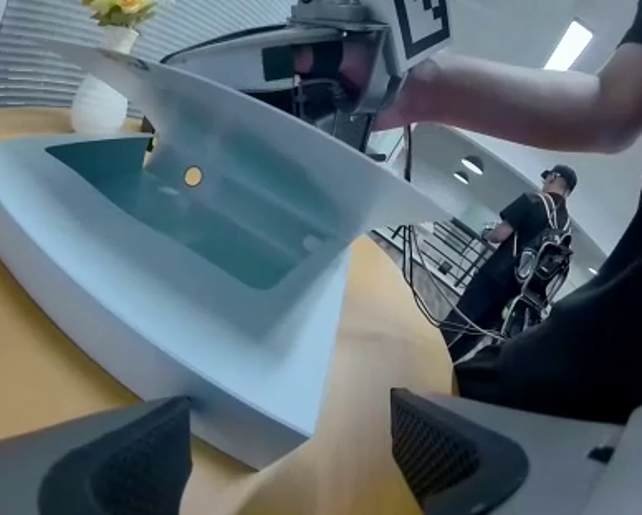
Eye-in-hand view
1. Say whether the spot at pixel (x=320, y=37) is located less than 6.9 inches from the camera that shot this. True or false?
true
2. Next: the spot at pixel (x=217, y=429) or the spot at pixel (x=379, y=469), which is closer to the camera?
the spot at pixel (x=217, y=429)
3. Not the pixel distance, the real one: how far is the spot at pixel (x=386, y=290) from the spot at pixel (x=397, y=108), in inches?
~11.6 inches
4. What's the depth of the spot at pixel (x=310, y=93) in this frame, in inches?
~6.4 inches
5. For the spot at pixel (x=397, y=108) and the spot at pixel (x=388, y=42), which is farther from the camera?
the spot at pixel (x=397, y=108)
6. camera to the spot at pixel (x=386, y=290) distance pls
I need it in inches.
~16.4 inches
